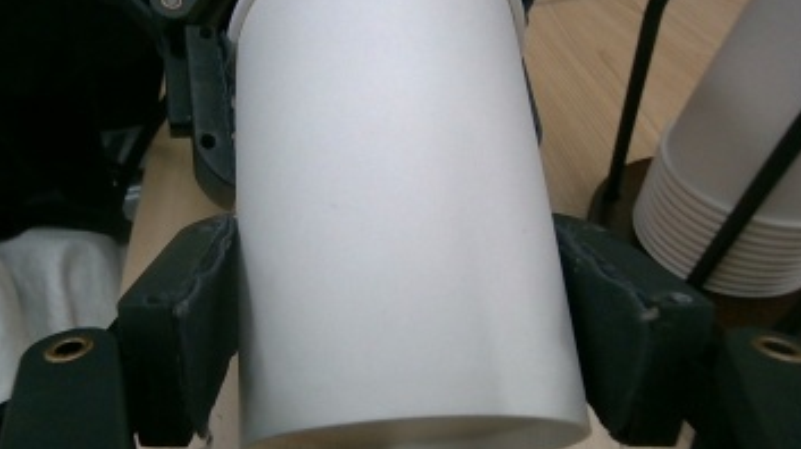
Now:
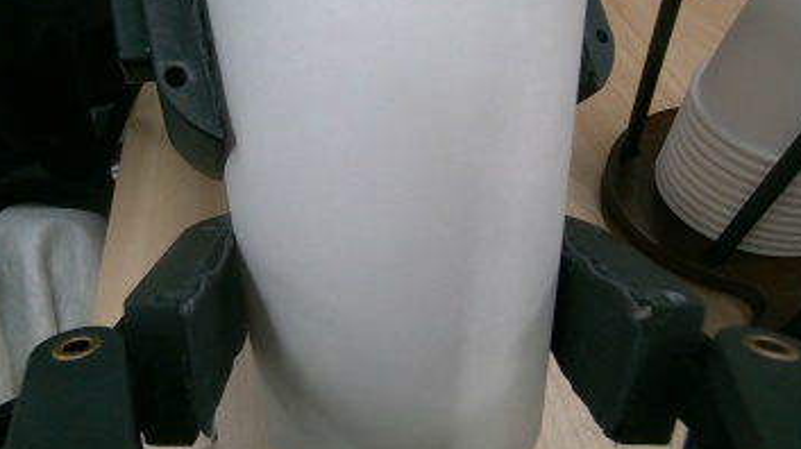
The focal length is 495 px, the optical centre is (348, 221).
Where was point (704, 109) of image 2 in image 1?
[672, 166]
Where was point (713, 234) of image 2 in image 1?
[683, 275]
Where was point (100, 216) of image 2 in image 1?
[114, 239]
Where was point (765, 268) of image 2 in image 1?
[729, 307]
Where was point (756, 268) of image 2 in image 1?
[721, 307]
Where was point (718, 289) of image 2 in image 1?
hidden
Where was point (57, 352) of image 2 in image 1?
on the gripper
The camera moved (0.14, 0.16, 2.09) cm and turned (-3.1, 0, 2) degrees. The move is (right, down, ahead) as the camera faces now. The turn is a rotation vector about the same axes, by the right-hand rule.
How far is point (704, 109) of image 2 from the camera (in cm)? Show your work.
In image 1: (672, 166)
Lens distortion: small
Without the rotation = (672, 166) rotated by (3.1, 0, -2) degrees = (672, 127)
Parallax in x = 672 - 704 = -32 px
Pixels from centre = 672 - 348 = 324 px
Depth = (focal length * move right - pixels from centre * move ahead) / parallax = (495 * 0.14 - 324 * 2.09) / (-32) = (69.3 - 677.16) / (-32) = -607.86 / (-32) = 19.0 cm
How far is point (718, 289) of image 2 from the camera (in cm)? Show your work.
In image 1: hidden, so can't triangulate
Depth ≈ 19.9 cm
